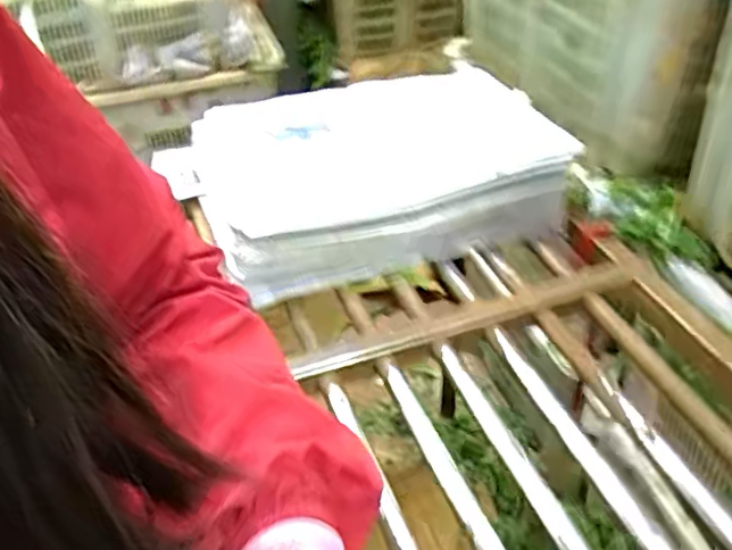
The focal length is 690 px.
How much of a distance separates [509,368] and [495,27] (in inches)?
28.82

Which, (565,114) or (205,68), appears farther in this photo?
(205,68)

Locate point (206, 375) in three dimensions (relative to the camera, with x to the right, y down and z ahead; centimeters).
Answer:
(-8.0, 5.0, 34.5)

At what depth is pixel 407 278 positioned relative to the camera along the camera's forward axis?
78.6 centimetres

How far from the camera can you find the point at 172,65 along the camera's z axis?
1.438 meters

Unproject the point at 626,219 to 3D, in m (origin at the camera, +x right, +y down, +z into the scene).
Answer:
(0.352, -0.074, 0.932)

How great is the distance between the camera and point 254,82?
54.40 inches

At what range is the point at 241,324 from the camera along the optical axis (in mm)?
393

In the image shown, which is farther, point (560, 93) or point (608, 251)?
point (560, 93)

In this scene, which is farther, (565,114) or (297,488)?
(565,114)

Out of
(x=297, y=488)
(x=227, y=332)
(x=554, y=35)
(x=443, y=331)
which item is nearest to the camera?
(x=297, y=488)

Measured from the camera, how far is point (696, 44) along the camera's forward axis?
763 mm

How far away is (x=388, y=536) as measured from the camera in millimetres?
535

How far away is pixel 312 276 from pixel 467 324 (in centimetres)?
17.2

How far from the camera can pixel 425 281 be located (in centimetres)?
79.0

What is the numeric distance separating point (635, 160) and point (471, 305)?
1.331 feet

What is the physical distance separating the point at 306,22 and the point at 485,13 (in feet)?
3.631

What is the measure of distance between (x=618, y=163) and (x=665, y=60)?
21.5 cm

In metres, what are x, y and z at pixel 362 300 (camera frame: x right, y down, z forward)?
(-0.004, 0.028, 0.756)

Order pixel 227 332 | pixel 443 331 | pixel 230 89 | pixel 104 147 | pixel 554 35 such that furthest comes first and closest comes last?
pixel 230 89 → pixel 554 35 → pixel 443 331 → pixel 227 332 → pixel 104 147

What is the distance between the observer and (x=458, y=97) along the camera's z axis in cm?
87.1

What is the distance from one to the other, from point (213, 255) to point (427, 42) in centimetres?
177.9

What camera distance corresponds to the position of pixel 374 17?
1853 mm
